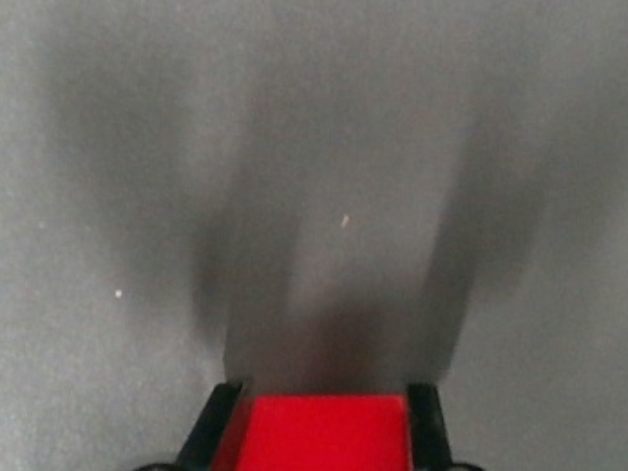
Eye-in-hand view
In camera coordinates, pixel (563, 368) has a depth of 16.1 cm.
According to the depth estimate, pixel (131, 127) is 13.3 cm from the camera.
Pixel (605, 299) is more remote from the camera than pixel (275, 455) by 2.6 cm.
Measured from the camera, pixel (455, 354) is 15.7 cm away.
